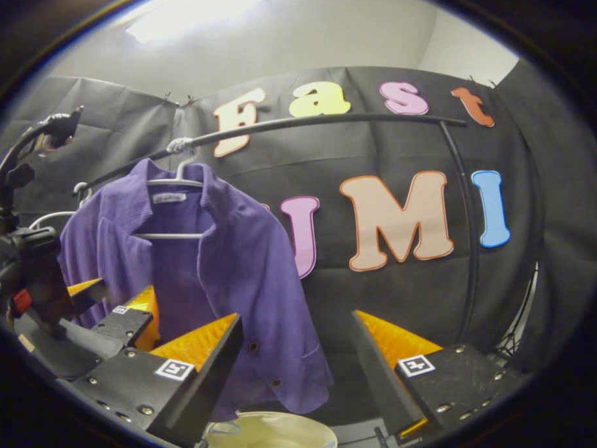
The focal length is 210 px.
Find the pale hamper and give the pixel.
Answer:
(267, 436)

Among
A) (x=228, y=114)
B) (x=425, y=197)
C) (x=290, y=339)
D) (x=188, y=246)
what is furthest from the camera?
(x=228, y=114)

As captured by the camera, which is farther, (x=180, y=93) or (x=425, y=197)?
(x=180, y=93)

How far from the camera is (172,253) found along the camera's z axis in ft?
0.902

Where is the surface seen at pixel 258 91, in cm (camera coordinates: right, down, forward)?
(-17.8, -68.6, 74.7)

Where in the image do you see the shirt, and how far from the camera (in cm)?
(228,277), 30.2 cm

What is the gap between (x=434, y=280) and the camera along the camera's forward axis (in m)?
0.521

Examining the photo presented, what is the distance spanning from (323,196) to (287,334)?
45.2 centimetres

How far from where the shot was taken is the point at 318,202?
2.060 feet

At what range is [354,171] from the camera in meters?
0.611

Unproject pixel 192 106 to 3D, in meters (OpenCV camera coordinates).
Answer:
(-0.577, -0.745, 0.857)

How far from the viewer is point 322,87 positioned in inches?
27.62

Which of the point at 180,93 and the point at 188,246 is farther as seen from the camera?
the point at 180,93

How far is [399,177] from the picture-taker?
0.579 metres

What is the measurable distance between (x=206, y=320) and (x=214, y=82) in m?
1.346

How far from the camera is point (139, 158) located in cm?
29.4

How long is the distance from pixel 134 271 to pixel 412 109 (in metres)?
0.984

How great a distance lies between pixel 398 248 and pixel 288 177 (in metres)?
0.426

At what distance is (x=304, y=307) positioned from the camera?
360 mm
